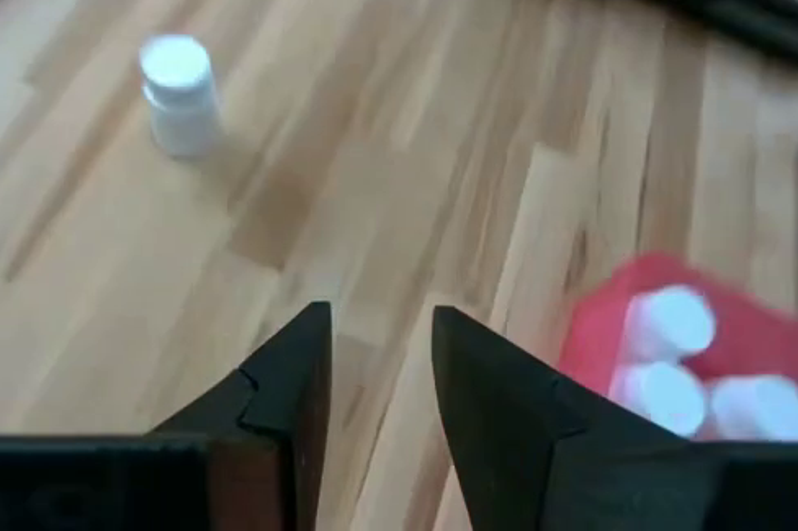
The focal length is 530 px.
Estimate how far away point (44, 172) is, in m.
0.319
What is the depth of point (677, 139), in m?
0.430
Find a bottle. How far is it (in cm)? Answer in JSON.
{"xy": [175, 58], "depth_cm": 28.3}
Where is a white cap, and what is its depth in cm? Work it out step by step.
Pixel: (669, 325)
Edge pixels: (670, 286), (670, 360)
Size in the image = 360 - 286 = 74 px
True size ≈ 3.9 cm
Distance from the camera = focal length · true size / size in the image = 530 · 3.9 / 74 = 27.9 cm
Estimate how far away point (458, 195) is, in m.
0.369
